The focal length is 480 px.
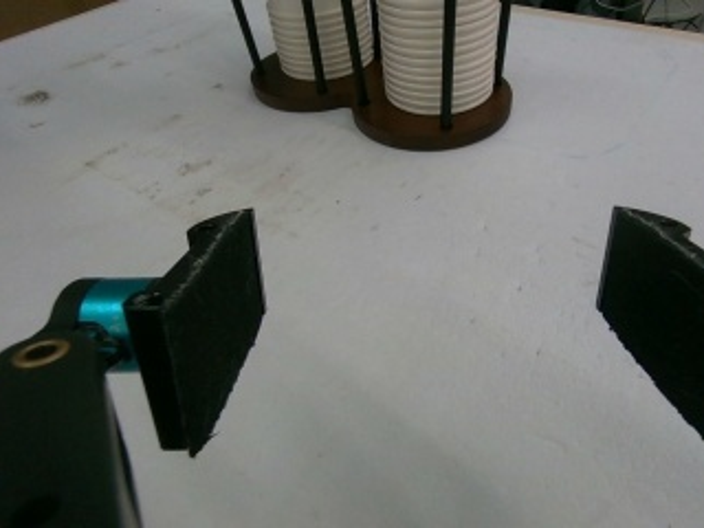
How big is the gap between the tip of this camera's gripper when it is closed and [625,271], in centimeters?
4.2

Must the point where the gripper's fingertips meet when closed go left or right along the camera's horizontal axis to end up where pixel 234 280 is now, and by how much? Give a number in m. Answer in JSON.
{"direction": "left", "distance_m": 0.042}

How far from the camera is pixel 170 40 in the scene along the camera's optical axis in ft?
1.593

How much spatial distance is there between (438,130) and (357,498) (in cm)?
20.9

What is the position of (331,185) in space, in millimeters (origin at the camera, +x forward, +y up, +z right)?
(277, 45, -11)

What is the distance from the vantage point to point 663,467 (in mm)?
145

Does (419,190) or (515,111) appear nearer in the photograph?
(419,190)

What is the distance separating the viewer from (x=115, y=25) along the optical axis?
53.9cm

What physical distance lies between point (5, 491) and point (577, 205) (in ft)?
0.806

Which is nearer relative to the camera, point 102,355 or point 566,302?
point 102,355

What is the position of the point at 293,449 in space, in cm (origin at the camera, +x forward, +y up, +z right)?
(17.0, -6.5, -2.0)

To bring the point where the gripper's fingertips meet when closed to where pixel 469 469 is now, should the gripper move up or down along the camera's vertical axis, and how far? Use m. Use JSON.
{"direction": "down", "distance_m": 0.062}

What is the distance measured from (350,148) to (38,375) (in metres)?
0.255

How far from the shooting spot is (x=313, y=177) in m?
0.286

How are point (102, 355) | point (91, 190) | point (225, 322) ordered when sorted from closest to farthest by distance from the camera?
point (102, 355), point (225, 322), point (91, 190)

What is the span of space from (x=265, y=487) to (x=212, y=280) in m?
0.103

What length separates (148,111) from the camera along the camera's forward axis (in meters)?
0.377

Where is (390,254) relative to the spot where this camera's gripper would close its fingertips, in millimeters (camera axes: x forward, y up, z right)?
(120, 11, 0)

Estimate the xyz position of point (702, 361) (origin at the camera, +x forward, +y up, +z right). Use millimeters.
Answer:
(75, -16, 59)

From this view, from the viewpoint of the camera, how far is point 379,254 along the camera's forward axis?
232mm

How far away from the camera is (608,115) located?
0.291 meters

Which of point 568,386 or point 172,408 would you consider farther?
point 568,386

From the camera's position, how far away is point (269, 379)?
0.192 meters

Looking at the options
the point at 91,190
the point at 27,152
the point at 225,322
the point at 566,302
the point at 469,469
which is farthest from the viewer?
the point at 27,152

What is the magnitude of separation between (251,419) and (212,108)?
10.32 inches

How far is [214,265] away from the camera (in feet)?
0.296

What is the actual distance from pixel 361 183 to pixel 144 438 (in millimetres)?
166
